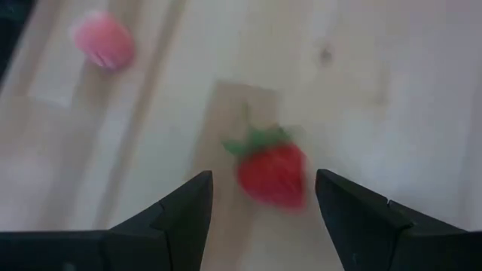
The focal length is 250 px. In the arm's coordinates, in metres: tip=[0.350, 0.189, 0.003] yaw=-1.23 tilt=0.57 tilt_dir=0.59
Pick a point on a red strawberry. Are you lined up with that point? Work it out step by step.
Red strawberry: at (273, 172)
Spot straight below the gripper: (266, 178)
Gap right in the image ~ 0.004 m
Gap up in the image ~ 0.002 m
Image right, in the arm's axes = (cos(yaw), sin(yaw)) = (cos(-1.23), sin(-1.23)) = (0.334, -0.942)
Image up, in the arm's axes = (-sin(yaw), cos(yaw)) = (0.942, 0.334)
Move = gap right * image right + gap up * image up = 0.004 * (0.334, -0.942) + 0.002 * (0.942, 0.334) = (0.003, -0.003) m
New position = tip + move = (0.350, 0.189) + (0.003, -0.003) = (0.353, 0.186) m
Length of the move = sqrt(0.003**2 + (-0.003)**2) = 0.004 m
Lined up (within 0.02 m)? 0.004 < 0.02, so yes
